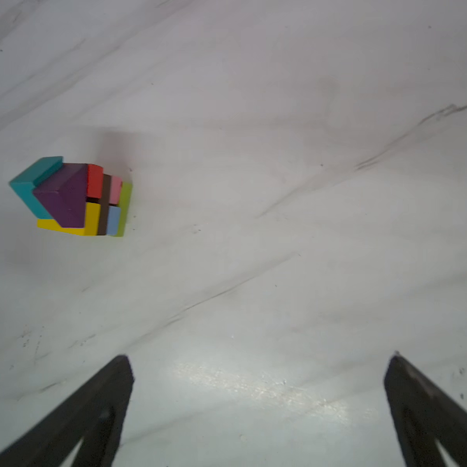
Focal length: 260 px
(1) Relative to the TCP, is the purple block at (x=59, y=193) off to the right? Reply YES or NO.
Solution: NO
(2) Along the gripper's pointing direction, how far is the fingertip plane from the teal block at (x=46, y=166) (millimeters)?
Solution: 184 mm
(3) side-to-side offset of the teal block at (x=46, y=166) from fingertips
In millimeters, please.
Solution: 197 mm to the left
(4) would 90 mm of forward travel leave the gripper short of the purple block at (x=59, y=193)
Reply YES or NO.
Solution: YES
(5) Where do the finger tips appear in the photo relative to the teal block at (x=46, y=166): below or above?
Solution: below
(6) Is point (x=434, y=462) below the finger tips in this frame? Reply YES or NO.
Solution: YES
